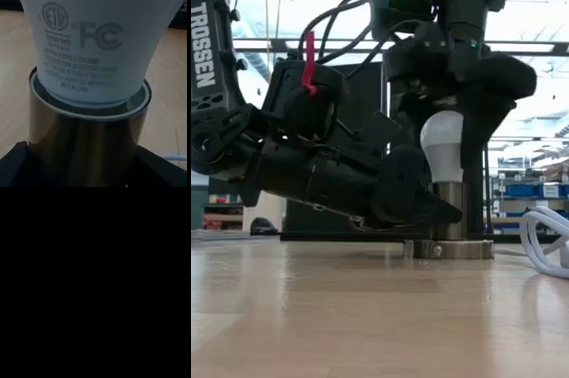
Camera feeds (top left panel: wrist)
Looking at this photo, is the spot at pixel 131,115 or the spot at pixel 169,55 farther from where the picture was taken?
The spot at pixel 169,55 is the more distant one.

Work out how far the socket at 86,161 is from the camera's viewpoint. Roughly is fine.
It's about 8 cm away.

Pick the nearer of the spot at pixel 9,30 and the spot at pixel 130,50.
I'd say the spot at pixel 130,50.

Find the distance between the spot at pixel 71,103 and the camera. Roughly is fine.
Roughly 7 cm.

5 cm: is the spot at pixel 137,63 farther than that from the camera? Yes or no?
yes

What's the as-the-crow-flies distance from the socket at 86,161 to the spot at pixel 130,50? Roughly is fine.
Straight line: 4 cm.

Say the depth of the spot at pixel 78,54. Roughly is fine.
Approximately 6 cm.

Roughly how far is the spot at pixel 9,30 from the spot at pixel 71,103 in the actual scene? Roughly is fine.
~32 cm

